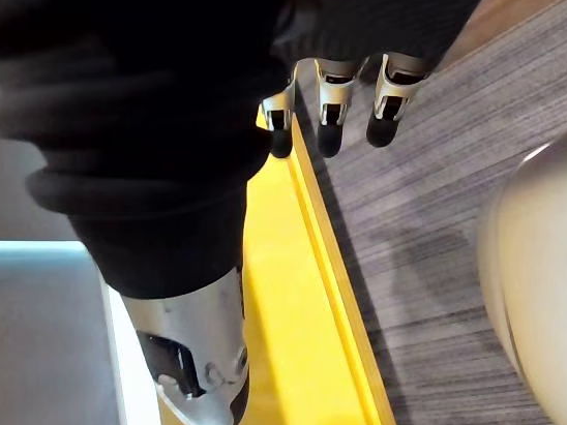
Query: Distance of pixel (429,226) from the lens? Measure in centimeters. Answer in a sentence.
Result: Along the camera's viewing axis, pixel (429,226) is 57.5 centimeters out.
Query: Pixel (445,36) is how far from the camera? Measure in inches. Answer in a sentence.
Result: The z-distance from the camera to pixel (445,36) is 3.3 inches.
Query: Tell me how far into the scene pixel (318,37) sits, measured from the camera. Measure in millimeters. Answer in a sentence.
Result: Measured from the camera, pixel (318,37) is 69 millimeters away.
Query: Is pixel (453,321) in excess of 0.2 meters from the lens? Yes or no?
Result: Yes
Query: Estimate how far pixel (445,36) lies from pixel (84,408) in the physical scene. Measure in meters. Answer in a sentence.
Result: A string stretched from pixel (84,408) to pixel (445,36) would measure 1.046 meters.
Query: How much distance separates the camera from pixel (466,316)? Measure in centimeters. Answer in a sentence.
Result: The depth of pixel (466,316) is 52.3 centimeters.
